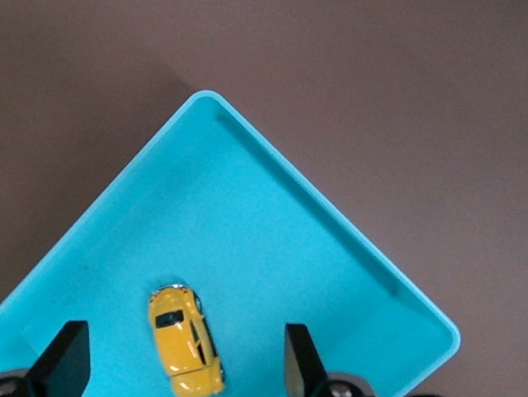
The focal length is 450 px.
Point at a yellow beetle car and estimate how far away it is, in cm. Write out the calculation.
Position in the image: (188, 357)
Opposite edges: (159, 351), (209, 334)
Span in the image = sqrt((209 - 159)^2 + (351 - 334)^2) = 53 px
True span ≈ 4.6 cm
Distance from the camera = focal length * true span / span in the image = 450 * 4.6 / 53 = 39.1 cm
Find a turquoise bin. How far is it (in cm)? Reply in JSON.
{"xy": [209, 212], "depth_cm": 40.0}
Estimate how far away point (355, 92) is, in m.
0.372
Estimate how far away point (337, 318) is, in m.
0.397
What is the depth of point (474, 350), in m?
0.385
